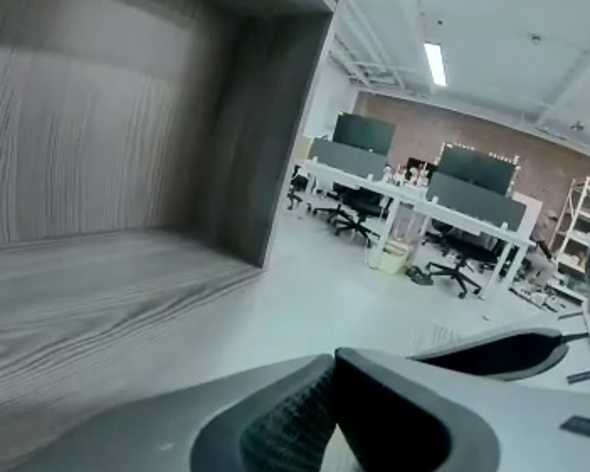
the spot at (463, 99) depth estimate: 3.51 meters
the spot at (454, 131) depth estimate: 3.75 meters
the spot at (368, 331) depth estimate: 0.22 meters
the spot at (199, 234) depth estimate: 0.32 meters
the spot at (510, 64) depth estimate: 2.15 meters
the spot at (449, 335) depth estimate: 0.24 meters
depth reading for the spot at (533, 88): 2.30 meters
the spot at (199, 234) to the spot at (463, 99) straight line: 5.02 meters
